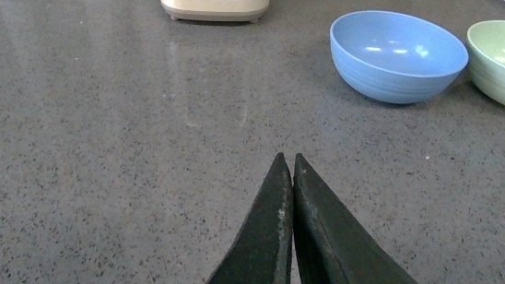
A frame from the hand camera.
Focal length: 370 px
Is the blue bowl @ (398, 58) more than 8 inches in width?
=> No
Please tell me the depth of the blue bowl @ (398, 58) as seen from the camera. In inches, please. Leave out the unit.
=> 16.4
